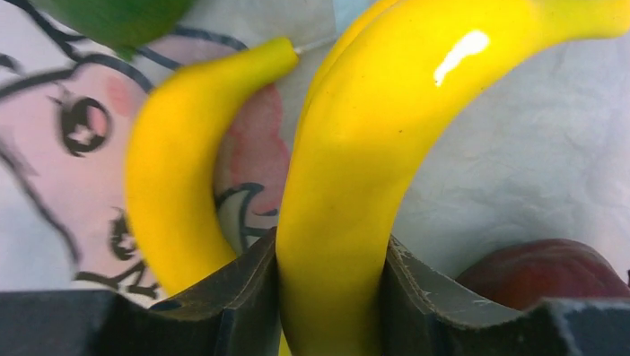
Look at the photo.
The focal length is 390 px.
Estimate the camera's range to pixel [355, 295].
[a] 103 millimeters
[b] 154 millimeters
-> [a] 103 millimeters
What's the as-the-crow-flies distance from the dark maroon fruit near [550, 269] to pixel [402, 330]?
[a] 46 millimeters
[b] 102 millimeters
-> [b] 102 millimeters
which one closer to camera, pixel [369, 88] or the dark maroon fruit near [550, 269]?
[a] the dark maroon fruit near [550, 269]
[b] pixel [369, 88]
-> [b] pixel [369, 88]
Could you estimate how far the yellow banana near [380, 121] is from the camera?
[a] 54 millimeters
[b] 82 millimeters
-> [b] 82 millimeters
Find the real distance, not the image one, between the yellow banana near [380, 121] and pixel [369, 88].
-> 7 millimeters
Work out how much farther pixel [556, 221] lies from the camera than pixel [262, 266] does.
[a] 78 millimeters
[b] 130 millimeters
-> [a] 78 millimeters
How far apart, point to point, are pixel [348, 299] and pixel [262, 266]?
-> 24 millimeters
